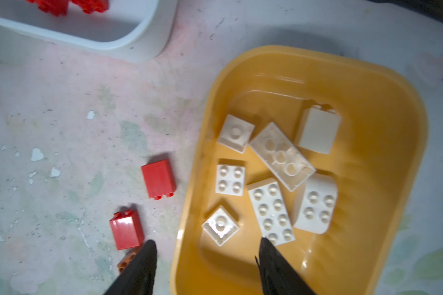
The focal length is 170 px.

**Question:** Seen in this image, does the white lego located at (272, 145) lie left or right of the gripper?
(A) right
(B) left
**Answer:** (A)

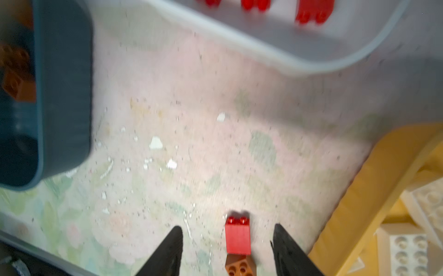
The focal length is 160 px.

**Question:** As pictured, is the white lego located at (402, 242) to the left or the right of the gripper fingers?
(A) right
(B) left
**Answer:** (A)

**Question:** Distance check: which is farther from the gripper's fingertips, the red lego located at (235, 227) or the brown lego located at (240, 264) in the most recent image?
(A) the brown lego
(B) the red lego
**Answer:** (A)

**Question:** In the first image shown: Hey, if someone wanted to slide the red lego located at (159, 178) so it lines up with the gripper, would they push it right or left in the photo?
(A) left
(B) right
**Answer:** (B)

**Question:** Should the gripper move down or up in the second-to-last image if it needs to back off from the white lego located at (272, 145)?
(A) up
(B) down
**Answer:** (B)

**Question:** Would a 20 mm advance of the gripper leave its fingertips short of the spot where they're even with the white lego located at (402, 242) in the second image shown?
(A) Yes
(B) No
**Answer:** (A)

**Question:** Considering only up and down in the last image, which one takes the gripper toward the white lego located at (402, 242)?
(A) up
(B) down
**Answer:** (B)

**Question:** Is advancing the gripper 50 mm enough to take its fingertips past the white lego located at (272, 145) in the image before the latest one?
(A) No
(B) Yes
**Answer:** (A)

